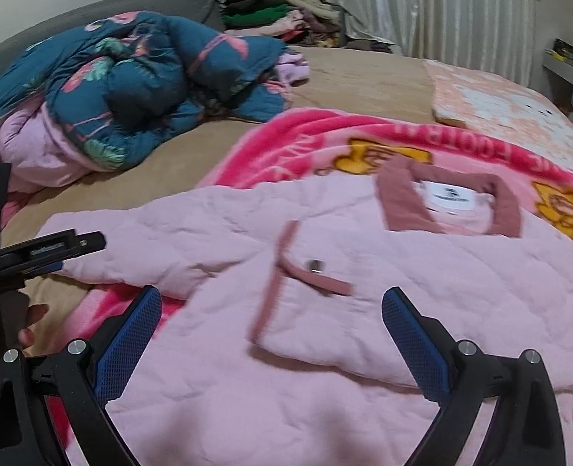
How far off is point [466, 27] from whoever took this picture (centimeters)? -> about 145.2 centimeters
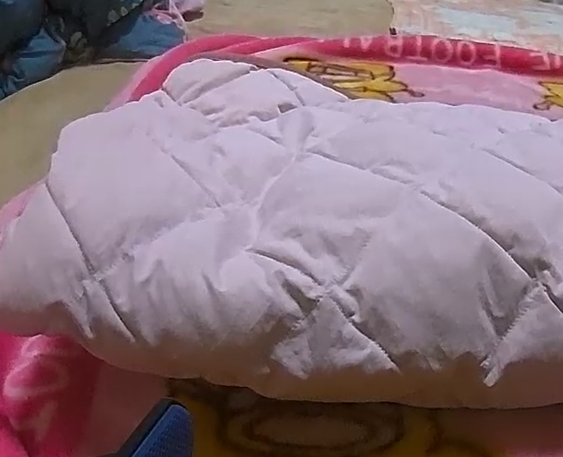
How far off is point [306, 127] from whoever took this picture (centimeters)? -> about 32.6 centimeters
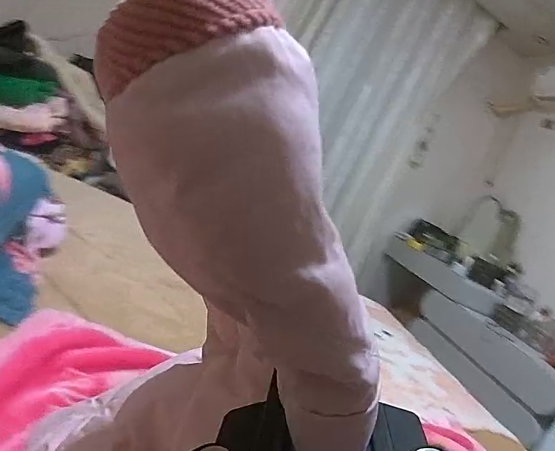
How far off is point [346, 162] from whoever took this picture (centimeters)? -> about 290.2 centimeters
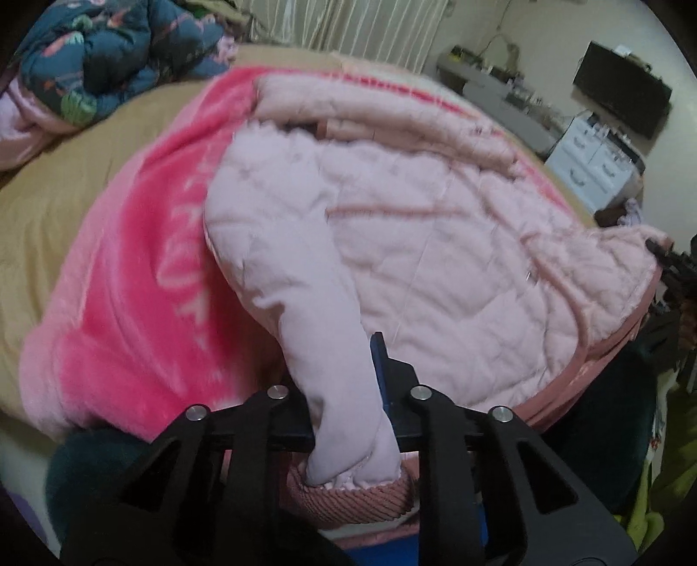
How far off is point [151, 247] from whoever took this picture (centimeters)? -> about 16.1 centimeters
